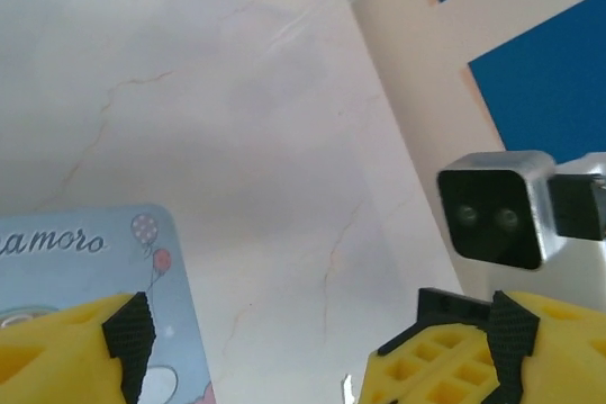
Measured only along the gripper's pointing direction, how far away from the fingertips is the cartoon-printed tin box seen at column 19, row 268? 7.7cm
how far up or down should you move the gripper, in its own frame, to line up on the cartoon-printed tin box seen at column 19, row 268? down by 5.9cm
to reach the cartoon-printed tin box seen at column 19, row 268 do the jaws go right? no
